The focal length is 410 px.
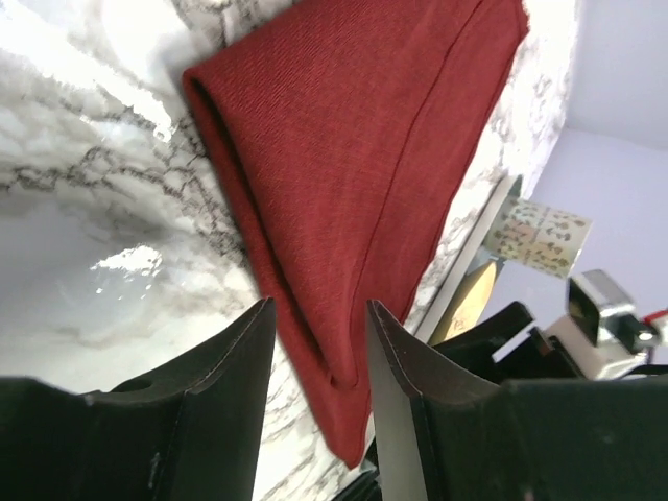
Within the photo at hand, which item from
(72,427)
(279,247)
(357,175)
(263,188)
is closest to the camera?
(72,427)

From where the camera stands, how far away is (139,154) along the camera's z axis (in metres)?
0.126

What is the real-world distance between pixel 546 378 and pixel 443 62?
0.234m

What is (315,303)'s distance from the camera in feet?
0.760

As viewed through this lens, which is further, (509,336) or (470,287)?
(470,287)

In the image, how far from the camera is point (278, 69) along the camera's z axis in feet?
0.479

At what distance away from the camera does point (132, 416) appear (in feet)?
0.148

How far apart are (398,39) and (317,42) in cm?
6.6

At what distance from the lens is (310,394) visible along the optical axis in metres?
0.299

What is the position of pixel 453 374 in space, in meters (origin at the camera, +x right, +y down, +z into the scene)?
(0.023, 0.023, 0.081)

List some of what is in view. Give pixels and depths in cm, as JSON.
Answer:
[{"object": "mug", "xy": [538, 234], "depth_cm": 53.4}, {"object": "napkin", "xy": [365, 135], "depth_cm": 21.9}]

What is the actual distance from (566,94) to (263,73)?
0.746m

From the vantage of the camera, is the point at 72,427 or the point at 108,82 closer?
the point at 72,427

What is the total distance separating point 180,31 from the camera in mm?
120

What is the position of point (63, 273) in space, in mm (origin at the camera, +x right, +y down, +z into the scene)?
(-82, 6, 122)

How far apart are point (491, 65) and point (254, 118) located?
27.0 centimetres

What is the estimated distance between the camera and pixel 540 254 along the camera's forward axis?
0.537 metres

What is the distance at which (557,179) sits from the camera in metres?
0.876
